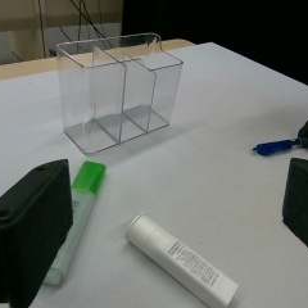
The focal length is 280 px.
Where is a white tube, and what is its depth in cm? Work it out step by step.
Position in the image: (180, 259)
Edge pixels: (171, 275), (192, 249)
Apparent size = sqrt((192 - 171)^2 + (275 - 249)^2) = 33 px
Actual size ≈ 2.4 cm
Distance = focal length * actual size / apparent size = 280 * 2.4 / 33 = 20.4 cm
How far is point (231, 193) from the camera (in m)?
0.290
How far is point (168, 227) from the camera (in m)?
0.245
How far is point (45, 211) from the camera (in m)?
0.077
